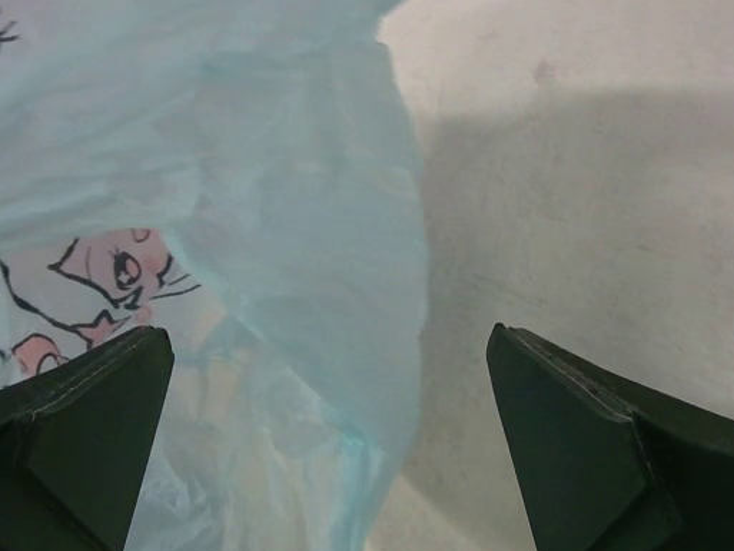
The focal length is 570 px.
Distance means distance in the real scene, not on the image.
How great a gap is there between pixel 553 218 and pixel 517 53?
0.12 m

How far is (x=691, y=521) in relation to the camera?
7.1cm

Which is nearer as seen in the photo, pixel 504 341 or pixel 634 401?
pixel 634 401

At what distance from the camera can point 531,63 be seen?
342mm

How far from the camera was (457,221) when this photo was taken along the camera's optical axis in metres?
0.37

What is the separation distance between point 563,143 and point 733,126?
0.08m

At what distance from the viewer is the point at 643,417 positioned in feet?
0.28

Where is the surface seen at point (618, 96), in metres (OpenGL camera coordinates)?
(0.127, 0.091, -0.289)

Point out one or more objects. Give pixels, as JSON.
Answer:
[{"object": "plastic bag", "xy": [289, 233]}]

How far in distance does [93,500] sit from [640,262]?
0.24 meters

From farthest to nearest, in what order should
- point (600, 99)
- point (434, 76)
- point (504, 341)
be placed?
point (434, 76) > point (600, 99) > point (504, 341)

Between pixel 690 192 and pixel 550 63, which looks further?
pixel 550 63

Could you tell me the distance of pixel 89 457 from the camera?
0.10 meters

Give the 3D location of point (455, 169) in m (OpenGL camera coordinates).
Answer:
(0.059, 0.071, -0.378)

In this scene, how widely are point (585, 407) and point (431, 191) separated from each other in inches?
12.14

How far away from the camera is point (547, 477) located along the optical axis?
4.56 inches

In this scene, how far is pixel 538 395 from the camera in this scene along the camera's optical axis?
120 mm

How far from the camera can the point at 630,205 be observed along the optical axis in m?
0.27
